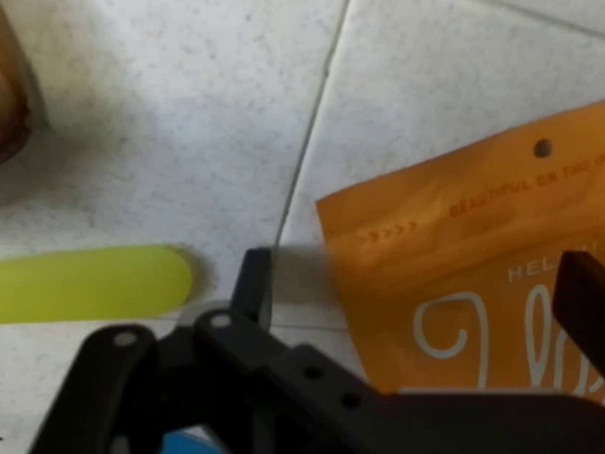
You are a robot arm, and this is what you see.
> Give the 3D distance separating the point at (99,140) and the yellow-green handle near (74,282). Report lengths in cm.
3.9
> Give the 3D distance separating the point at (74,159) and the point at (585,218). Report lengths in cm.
14.8
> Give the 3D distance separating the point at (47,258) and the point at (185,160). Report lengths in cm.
4.5
